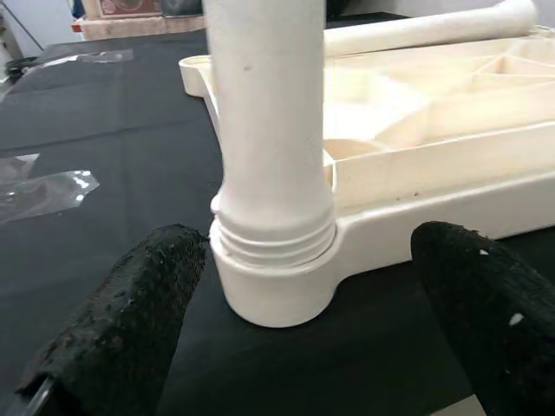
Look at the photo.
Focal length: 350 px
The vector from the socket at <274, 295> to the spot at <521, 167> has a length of 0.13 meters.
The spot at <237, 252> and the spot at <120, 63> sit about 0.56 meters from each other.
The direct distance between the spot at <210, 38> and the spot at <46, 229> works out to 0.19 meters.
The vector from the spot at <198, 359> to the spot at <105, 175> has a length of 0.19 meters.
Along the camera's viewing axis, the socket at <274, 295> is 0.14 meters out.
